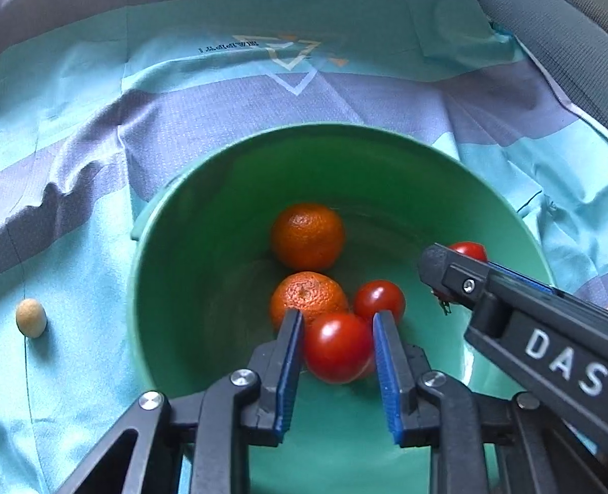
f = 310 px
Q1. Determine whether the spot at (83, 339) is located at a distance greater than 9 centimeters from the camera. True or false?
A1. True.

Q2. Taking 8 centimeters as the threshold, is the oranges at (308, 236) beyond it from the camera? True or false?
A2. True.

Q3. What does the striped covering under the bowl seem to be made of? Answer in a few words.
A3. Thin woven fabric

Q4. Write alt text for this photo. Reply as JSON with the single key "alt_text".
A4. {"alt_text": "A robot gripper reaches over a bowl of red and orange fruit set on a striped cloth."}

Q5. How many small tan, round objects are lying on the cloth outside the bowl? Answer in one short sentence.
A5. There is one small tan object on the cloth.

